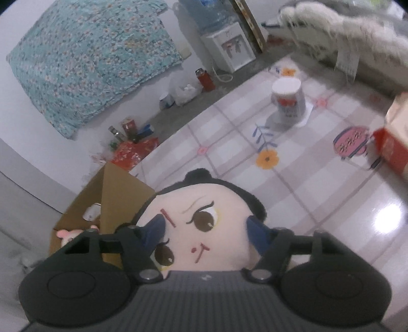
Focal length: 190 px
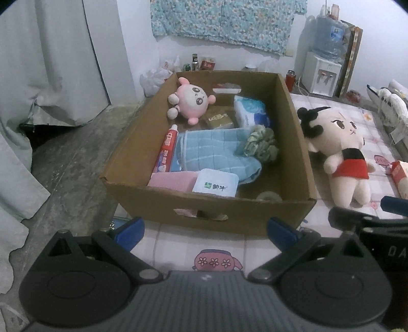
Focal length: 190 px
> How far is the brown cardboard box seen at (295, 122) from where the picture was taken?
0.287 m
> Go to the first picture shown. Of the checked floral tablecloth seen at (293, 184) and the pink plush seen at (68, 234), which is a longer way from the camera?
the pink plush
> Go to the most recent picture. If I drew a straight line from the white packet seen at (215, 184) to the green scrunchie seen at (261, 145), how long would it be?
0.135 m
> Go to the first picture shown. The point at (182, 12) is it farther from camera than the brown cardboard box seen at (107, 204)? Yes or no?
yes
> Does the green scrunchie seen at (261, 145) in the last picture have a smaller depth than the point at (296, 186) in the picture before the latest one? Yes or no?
no
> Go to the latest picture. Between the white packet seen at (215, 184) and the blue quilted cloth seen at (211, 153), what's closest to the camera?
the white packet
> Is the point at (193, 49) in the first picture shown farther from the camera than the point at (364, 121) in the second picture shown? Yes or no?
yes
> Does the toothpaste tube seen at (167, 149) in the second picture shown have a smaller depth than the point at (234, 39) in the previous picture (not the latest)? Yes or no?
yes
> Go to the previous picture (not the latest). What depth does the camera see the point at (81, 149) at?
1.486 m
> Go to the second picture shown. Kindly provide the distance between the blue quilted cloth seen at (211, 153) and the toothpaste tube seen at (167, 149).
0.109 m
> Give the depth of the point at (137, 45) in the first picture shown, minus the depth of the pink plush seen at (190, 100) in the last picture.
0.715 m
